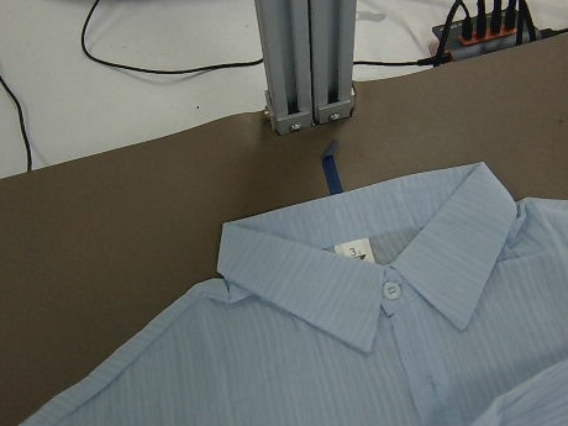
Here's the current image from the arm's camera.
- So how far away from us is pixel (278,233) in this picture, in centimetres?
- 42.7 cm or so.
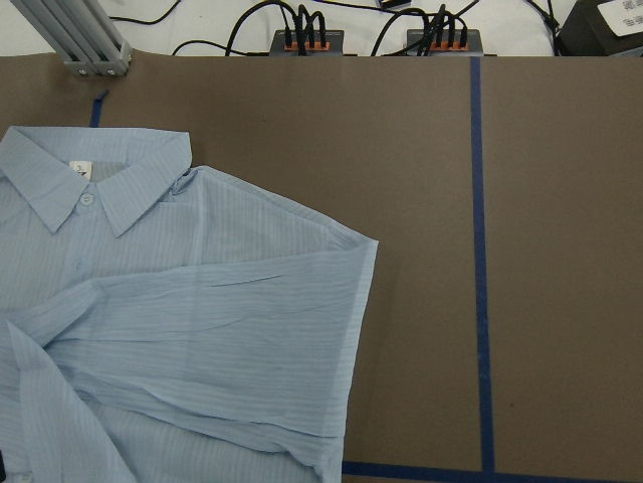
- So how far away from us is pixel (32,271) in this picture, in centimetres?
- 45.2 cm or so.
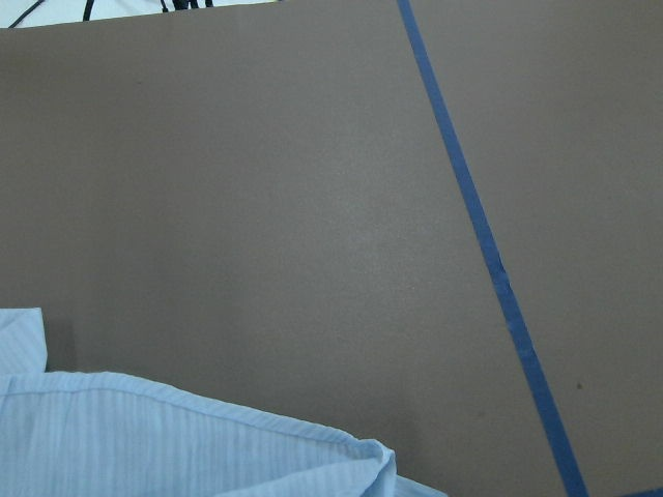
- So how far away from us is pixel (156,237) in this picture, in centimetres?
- 29.3 cm or so.
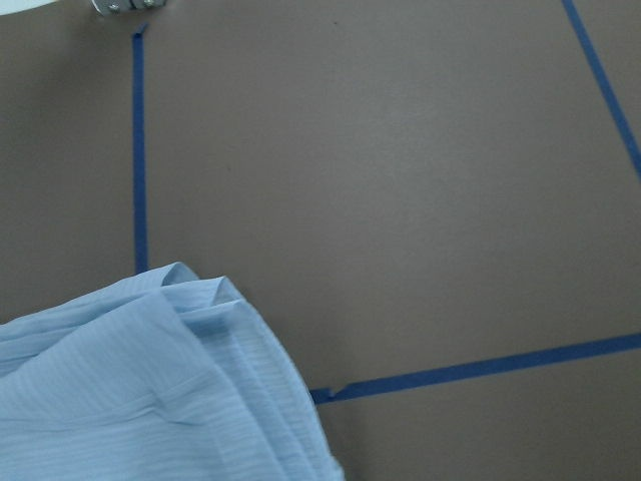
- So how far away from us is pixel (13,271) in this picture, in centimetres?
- 35.6 cm or so.
